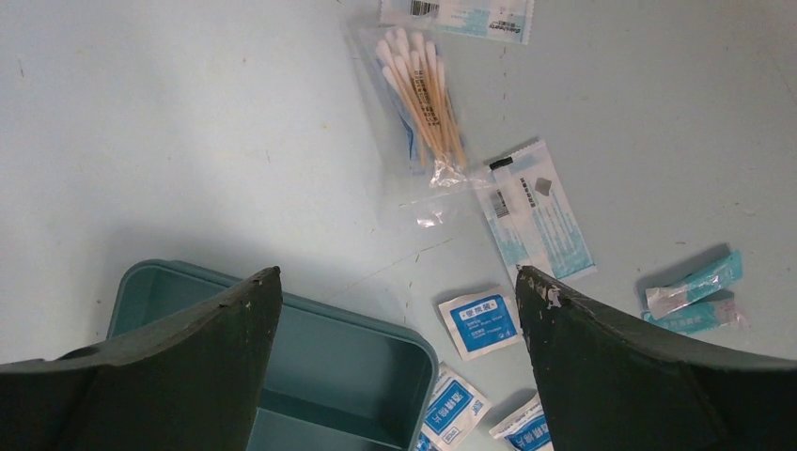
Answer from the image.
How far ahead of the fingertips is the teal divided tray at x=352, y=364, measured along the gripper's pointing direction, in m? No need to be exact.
Approximately 0.03 meters
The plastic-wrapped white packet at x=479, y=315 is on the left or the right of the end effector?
Right
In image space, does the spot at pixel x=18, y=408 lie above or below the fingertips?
Below
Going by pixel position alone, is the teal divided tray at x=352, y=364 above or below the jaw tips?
Below
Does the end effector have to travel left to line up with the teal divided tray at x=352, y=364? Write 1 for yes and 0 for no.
1
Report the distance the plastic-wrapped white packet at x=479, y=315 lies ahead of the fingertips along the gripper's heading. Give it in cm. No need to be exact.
Approximately 6 centimeters
